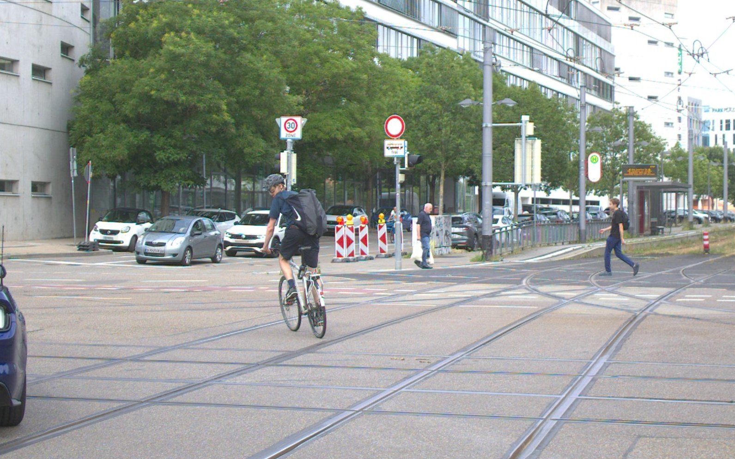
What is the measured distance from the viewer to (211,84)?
5706cm

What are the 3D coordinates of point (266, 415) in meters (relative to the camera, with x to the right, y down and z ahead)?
(-0.73, 1.35, 11.54)

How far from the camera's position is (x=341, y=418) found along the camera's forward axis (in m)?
11.5

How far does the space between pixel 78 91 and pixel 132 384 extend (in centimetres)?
4947

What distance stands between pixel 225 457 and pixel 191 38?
4793cm

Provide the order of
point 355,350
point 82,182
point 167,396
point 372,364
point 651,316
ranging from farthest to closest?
point 82,182 → point 651,316 → point 355,350 → point 372,364 → point 167,396

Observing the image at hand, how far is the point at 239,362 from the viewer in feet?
51.5

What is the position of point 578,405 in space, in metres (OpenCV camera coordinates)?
(1.67, 1.39, 12.60)

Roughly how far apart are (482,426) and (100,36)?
56075 mm

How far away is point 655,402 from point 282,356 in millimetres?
4763

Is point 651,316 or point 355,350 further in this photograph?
point 651,316

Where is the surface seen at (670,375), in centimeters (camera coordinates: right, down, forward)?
(281, 135, 1472)

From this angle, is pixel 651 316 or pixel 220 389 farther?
pixel 651 316

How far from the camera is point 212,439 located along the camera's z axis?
1037 cm

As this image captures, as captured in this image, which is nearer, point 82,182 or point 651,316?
point 651,316

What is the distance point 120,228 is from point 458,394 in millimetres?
45462

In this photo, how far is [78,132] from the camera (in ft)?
203

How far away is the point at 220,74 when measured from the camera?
2249 inches

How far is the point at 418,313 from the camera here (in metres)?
23.2

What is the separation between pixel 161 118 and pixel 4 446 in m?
50.7

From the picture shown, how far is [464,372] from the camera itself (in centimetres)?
1491

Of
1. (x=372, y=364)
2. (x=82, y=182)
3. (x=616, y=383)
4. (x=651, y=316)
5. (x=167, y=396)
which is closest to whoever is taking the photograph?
(x=167, y=396)

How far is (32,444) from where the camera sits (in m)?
10.2
